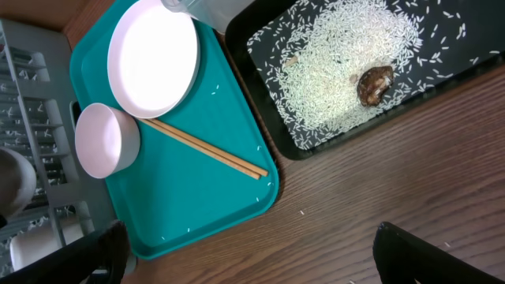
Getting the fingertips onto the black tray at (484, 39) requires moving 0.215 m to the right, 0.059 m up and 0.181 m forward.
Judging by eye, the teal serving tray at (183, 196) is 0.392 m from the camera.
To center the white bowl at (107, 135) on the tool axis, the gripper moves 0.250 m to the left and 0.103 m down.
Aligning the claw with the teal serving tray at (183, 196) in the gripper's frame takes 0.104 m to the left and 0.169 m down.
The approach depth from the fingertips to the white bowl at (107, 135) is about 0.333 m.
